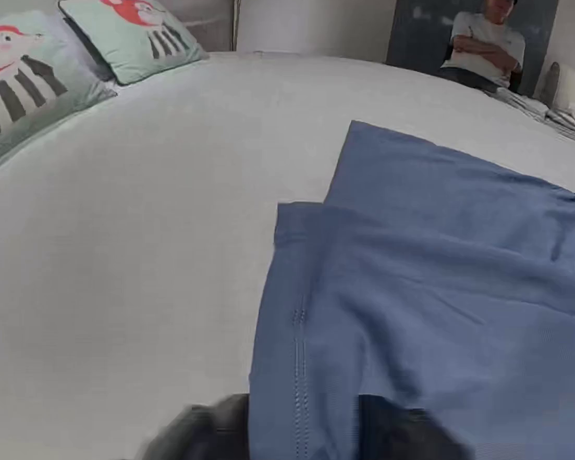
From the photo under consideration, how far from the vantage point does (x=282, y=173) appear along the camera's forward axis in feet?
0.834

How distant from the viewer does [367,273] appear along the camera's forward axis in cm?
18.1

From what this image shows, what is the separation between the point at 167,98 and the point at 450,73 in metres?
1.414

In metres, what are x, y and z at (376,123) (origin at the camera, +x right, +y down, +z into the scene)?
(0.117, -0.148, 0.378)

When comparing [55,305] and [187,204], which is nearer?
[55,305]

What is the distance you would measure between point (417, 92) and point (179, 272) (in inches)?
26.36

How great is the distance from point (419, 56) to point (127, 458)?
2915 millimetres

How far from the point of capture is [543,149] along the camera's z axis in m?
0.434

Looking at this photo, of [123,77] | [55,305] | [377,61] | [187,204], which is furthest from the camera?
[377,61]

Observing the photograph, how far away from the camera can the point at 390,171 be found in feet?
0.893

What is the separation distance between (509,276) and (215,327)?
0.676ft

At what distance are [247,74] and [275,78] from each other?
0.332ft

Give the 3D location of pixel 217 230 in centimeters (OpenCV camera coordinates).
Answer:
(-4.7, -0.1, 19.5)

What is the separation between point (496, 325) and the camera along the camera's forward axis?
154mm

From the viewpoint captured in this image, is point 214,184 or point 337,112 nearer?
point 214,184

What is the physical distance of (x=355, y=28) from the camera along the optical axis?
2.155 m

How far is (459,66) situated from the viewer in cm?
126.9

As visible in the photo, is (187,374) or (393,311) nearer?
(187,374)

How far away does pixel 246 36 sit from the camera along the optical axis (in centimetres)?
236.2

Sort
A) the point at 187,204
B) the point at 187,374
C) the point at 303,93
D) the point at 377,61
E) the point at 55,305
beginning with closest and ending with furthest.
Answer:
the point at 187,374, the point at 55,305, the point at 187,204, the point at 303,93, the point at 377,61

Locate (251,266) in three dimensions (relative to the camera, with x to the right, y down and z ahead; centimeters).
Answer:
(-2.1, 2.1, 17.1)

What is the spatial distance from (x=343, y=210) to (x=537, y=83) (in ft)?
10.385

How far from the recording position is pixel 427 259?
7.49 inches
